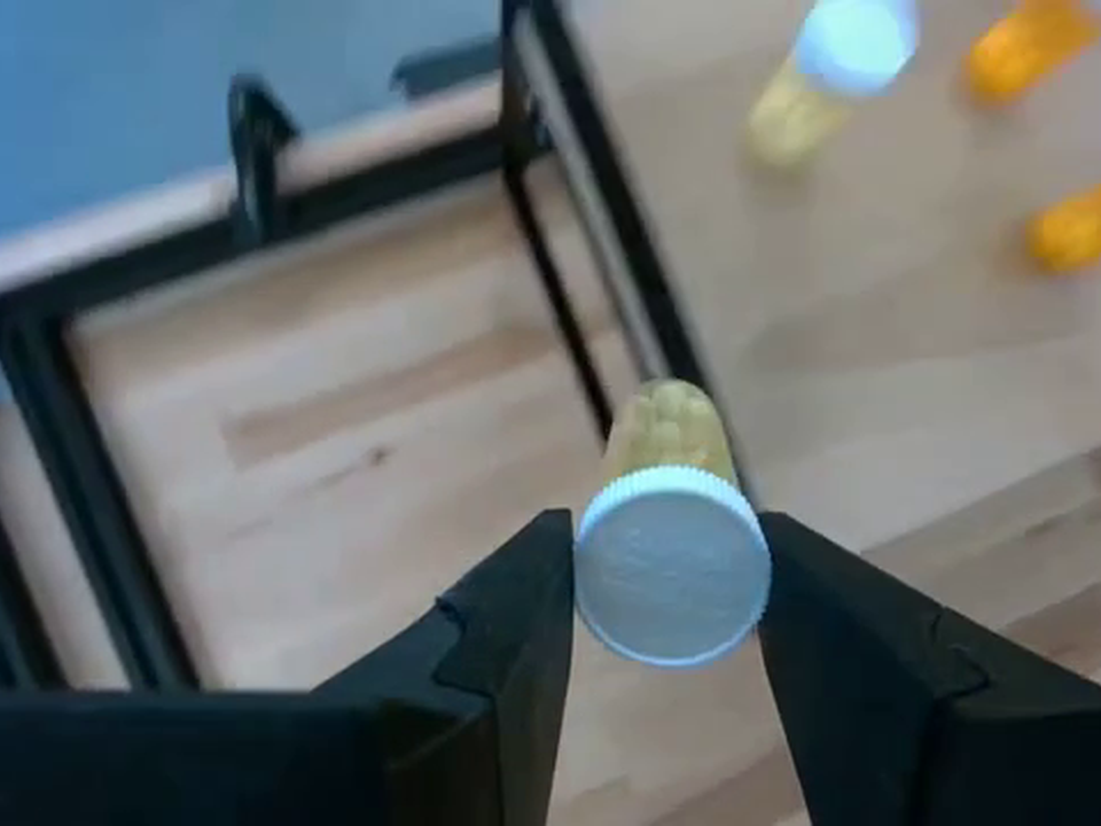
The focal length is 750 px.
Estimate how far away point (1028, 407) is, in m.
0.243
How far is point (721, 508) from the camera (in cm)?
9.3
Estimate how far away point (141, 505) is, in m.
0.345
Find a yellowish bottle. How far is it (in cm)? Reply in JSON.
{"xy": [856, 44], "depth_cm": 17.6}
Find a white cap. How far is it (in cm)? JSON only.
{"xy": [673, 560], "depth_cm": 9.5}
